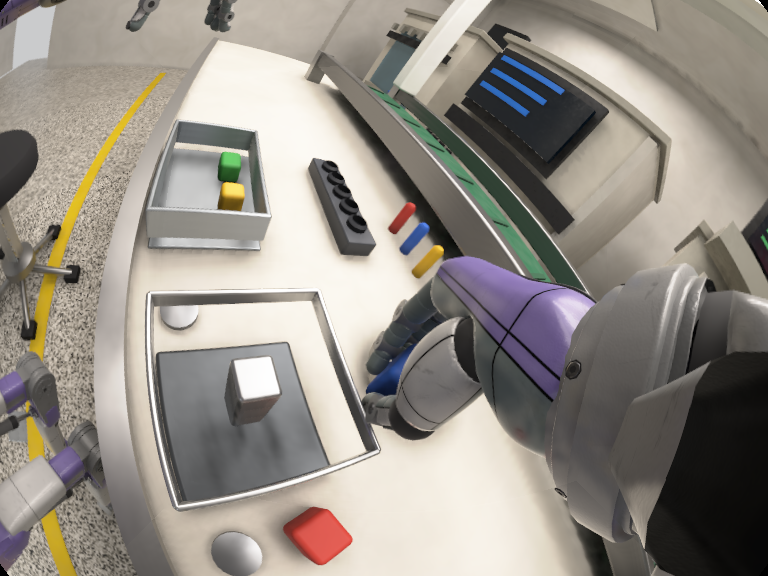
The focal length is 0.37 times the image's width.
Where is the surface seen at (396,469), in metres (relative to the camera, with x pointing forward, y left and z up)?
(0.248, -0.013, -0.184)

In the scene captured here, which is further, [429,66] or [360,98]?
[429,66]

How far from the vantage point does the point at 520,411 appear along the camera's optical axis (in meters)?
0.06

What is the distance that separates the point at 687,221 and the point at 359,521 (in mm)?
3157

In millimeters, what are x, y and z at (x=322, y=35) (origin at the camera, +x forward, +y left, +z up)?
(2574, 786, 3227)

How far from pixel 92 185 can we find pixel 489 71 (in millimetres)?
2480

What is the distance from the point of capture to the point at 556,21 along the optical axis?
2.02 m

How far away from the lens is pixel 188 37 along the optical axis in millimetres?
1823

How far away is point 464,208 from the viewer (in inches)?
16.77

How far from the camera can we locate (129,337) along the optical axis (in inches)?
7.09

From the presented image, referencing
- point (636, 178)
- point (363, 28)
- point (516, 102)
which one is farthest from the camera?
point (363, 28)

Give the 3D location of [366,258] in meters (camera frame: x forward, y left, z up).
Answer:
(0.424, 0.026, 0.044)

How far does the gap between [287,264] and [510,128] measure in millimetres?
1573

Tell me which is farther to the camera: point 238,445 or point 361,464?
point 361,464

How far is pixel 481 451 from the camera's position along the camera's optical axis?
314 mm

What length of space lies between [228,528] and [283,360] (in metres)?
0.16

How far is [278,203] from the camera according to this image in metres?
0.39

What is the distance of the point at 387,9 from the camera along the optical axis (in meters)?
2.48

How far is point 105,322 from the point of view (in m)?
0.16

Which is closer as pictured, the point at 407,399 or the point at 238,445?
the point at 407,399

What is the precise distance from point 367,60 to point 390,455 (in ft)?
14.51

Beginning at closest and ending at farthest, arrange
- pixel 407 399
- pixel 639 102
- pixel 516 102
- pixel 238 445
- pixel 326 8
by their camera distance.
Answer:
1. pixel 407 399
2. pixel 238 445
3. pixel 516 102
4. pixel 639 102
5. pixel 326 8

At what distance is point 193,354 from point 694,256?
1.78 m
